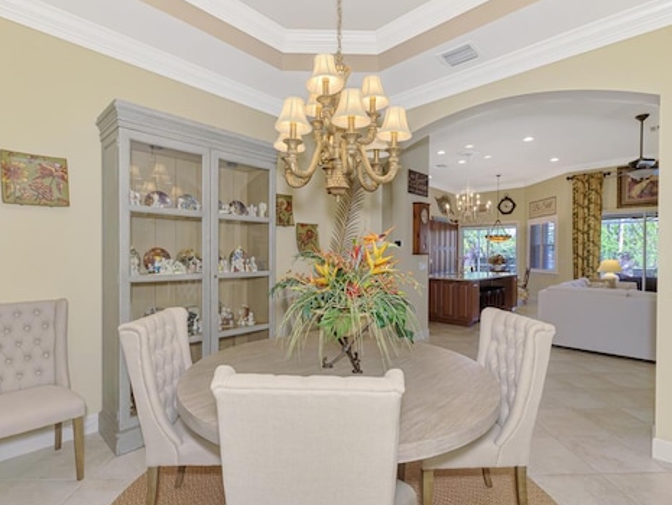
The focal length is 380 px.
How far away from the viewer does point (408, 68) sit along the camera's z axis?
321 centimetres

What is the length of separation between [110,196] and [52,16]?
1191mm

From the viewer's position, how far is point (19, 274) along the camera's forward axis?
94.1 inches

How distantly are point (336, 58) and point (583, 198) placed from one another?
8194mm

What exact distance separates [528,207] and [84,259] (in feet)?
32.9

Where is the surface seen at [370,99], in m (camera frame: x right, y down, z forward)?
(0.18, -0.80, 1.99)

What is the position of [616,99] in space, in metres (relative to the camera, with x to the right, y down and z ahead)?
(2.01, -1.10, 2.77)

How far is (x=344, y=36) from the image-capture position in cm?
308

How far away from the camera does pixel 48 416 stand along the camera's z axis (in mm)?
2056

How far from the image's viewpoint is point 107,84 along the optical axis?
2.75 m

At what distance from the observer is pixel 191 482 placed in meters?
2.19

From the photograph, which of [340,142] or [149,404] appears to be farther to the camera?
[340,142]

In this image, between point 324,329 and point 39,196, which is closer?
point 324,329

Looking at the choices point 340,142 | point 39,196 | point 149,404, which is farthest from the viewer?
point 39,196

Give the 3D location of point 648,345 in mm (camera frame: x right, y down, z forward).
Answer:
(3720, 1101, 4638)

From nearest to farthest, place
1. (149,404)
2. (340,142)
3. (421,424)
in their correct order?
(421,424)
(149,404)
(340,142)

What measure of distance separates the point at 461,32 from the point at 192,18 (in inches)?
74.4

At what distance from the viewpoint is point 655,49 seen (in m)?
2.47

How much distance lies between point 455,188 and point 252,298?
27.5 feet

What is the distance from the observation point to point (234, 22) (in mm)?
2794

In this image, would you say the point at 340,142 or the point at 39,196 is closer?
the point at 340,142

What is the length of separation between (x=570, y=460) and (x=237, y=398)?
2.51 meters

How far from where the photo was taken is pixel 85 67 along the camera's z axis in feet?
8.65
